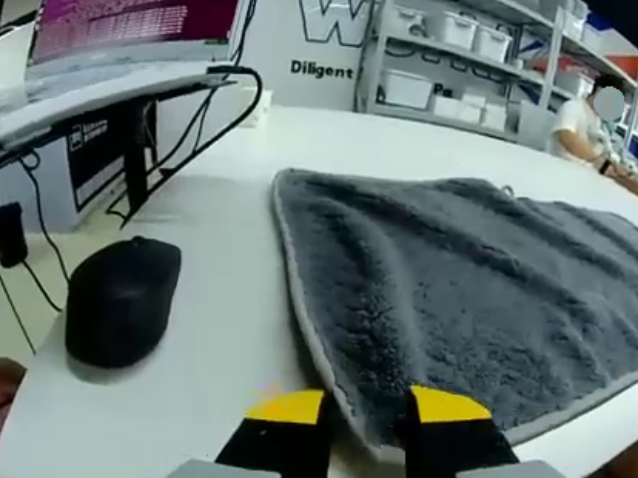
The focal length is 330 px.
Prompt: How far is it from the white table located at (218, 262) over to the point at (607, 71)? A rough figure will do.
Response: 414 cm

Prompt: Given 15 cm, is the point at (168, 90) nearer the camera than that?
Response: No

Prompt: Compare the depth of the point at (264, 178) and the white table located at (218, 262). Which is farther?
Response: The point at (264, 178)

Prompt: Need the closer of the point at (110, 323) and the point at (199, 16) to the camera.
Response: The point at (110, 323)

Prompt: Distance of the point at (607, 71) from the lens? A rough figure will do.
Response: 214 cm

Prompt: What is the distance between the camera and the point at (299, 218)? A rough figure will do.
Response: 28 cm

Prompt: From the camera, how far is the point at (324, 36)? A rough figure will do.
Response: 235 cm

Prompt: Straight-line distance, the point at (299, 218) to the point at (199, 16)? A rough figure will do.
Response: 22 cm

